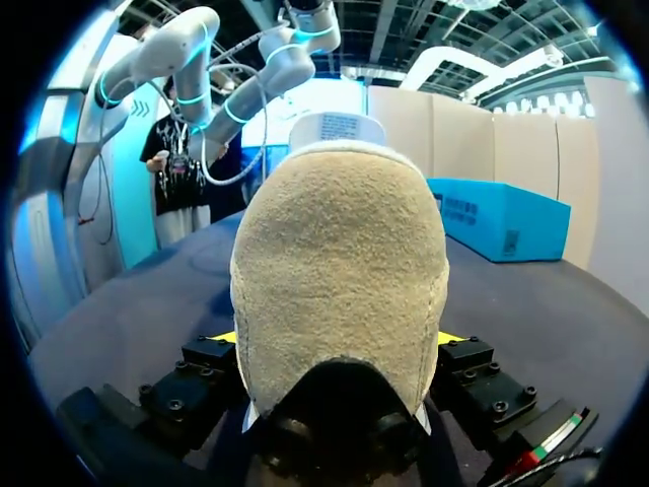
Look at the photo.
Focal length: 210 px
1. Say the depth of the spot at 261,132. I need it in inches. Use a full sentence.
The camera depth at the spot at 261,132 is 60.4 inches.
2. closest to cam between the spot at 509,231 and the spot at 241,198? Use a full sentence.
Weighing the spot at 509,231 against the spot at 241,198 for camera distance, the nearer is the spot at 509,231.
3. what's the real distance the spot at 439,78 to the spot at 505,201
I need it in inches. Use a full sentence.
A straight line from the spot at 439,78 to the spot at 505,201 would be 200.3 inches long.
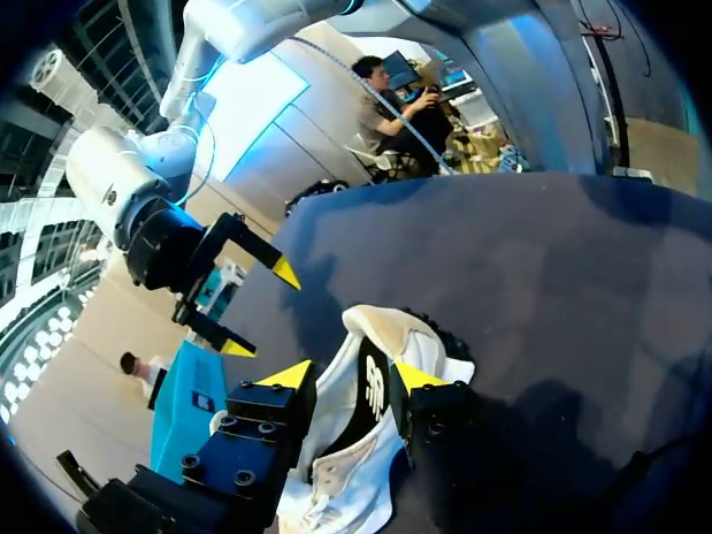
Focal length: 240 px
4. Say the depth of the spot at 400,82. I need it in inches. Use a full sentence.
The camera depth at the spot at 400,82 is 69.9 inches.
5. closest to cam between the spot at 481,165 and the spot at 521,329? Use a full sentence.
Weighing the spot at 481,165 against the spot at 521,329 for camera distance, the nearer is the spot at 521,329.
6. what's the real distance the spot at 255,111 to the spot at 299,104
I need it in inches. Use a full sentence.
A straight line from the spot at 255,111 to the spot at 299,104 would be 19.6 inches long.
